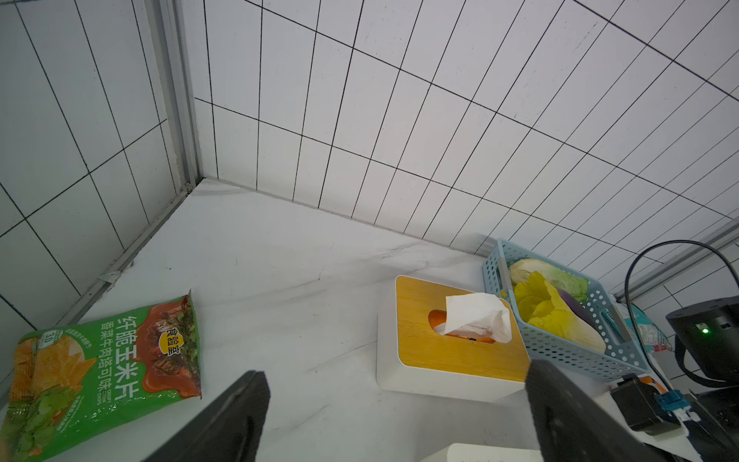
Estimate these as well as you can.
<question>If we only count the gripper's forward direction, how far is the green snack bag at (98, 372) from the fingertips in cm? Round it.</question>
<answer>11 cm.</answer>
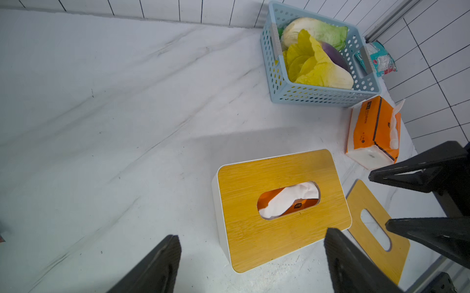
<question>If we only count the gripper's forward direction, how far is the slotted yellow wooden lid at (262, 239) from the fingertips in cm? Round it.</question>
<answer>8 cm.</answer>
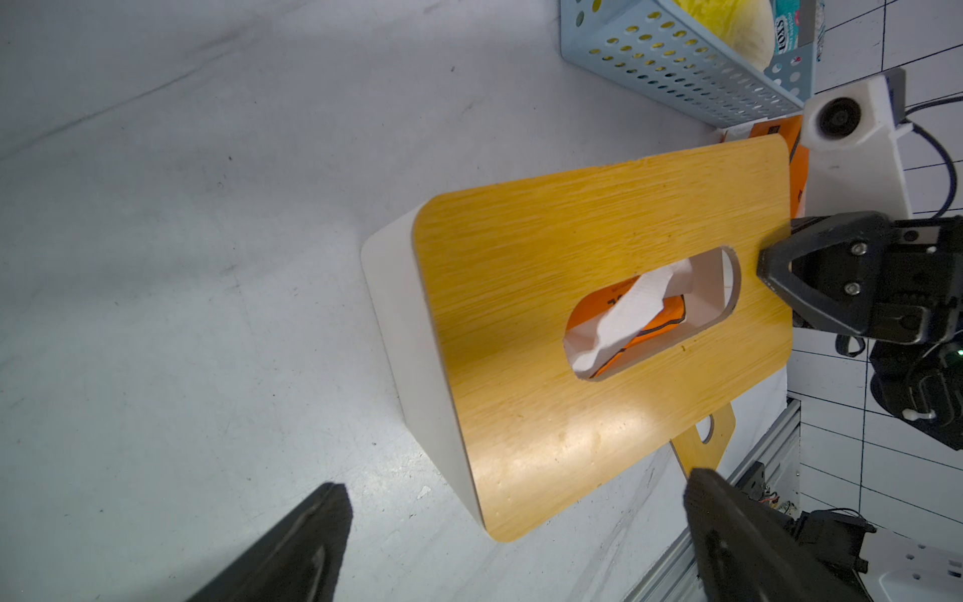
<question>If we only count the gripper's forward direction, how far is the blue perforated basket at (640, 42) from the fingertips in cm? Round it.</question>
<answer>22 cm.</answer>
